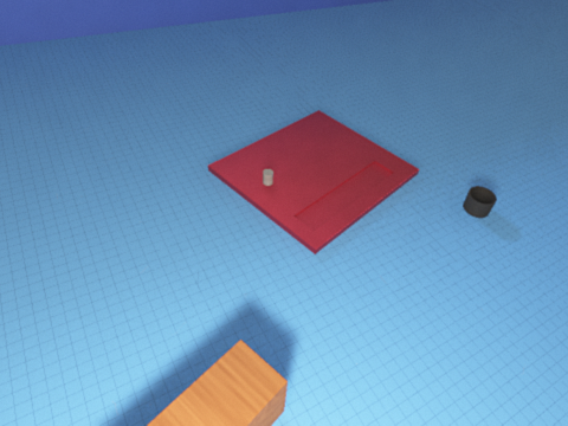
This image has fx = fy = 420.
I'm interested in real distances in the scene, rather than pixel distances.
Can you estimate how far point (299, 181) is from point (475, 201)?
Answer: 22 centimeters
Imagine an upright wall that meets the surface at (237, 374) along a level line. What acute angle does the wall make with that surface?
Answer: 90°
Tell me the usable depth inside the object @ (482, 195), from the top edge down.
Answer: 2 centimeters
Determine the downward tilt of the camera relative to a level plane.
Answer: 45°
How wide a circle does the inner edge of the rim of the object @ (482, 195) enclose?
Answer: 3 centimeters
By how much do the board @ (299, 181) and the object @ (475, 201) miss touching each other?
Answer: 7 centimeters
